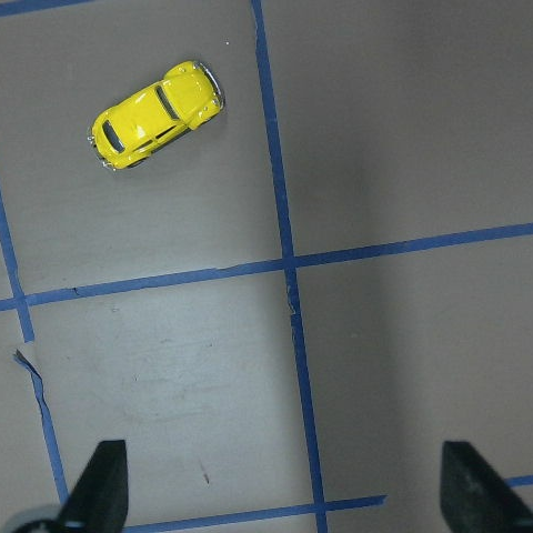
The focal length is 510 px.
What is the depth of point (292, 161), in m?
0.435
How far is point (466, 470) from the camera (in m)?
0.129
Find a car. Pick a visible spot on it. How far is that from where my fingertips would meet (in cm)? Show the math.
Where the fingertips would meet: at (280, 453), depth ≈ 16.0 cm
Car: at (177, 104), depth ≈ 39.8 cm
Ahead = object depth - fingertip depth = 39.8 - 16.0 = 23.8 cm
Right of the fingertips ≈ -6.2 cm
Down from the fingertips ≈ -18.4 cm
Straight-line distance = sqrt(ahead^2 + right^2 + down^2) = sqrt(23.8^2 + (-6.2)^2 + (-18.4)^2) = 30.7 cm
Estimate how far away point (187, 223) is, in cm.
44.5
